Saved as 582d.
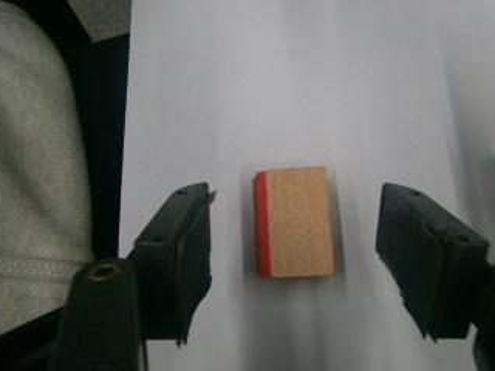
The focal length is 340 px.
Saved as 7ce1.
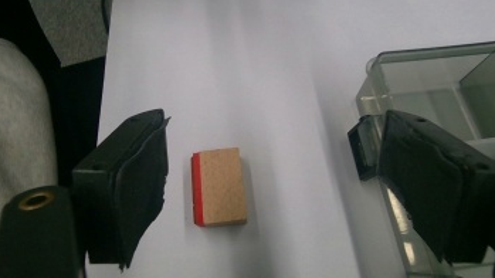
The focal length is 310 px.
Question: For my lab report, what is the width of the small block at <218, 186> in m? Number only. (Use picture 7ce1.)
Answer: 0.025

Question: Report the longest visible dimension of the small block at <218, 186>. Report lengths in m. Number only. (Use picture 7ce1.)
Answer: 0.035

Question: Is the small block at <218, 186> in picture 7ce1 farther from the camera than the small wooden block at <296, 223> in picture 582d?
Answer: yes

